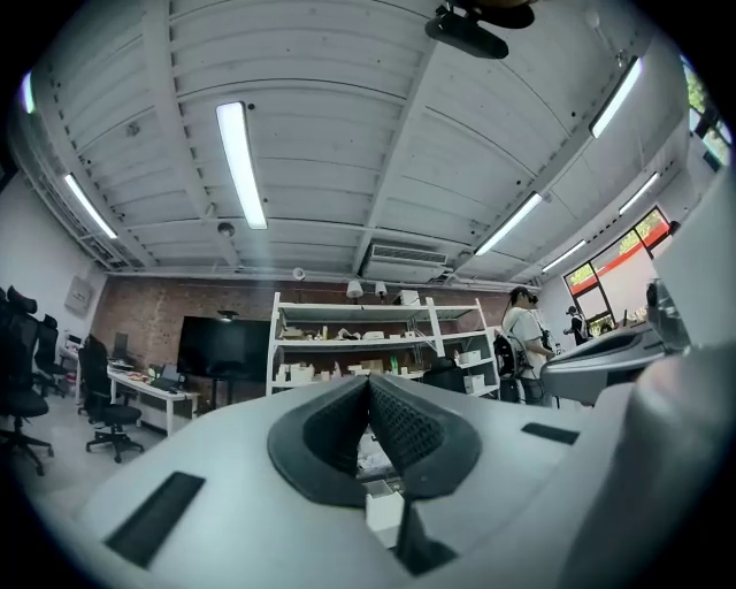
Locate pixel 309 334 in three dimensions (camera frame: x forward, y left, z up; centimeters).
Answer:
(198.0, 67.7, -49.8)

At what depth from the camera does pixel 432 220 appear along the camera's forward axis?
7.232 feet

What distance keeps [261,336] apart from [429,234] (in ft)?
8.71

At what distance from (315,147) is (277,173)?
18.90 inches

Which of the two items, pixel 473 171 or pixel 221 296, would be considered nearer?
pixel 473 171

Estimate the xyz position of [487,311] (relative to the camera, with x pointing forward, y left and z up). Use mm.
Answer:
(3447, -2710, -422)

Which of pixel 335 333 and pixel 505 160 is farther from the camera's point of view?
pixel 335 333

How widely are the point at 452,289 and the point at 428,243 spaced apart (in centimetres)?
136.0

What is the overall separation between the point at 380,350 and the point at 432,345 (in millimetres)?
771

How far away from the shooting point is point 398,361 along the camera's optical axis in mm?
2490

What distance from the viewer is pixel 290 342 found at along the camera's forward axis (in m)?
1.70

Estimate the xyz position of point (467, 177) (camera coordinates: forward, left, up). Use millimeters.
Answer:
(1594, -1142, 1305)

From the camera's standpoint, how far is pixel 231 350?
64.57 inches

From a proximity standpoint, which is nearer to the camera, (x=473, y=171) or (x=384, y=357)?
(x=473, y=171)

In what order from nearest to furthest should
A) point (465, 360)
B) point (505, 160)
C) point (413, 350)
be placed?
point (505, 160), point (465, 360), point (413, 350)

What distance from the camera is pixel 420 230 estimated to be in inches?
94.15

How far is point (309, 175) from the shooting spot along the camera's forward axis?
153.0cm

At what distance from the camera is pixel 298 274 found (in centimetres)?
203.0

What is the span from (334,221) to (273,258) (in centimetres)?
132.6

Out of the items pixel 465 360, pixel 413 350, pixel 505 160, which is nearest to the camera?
pixel 505 160

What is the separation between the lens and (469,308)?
248.2 centimetres

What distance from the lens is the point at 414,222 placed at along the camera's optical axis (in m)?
2.25

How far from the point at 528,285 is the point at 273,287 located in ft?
21.30
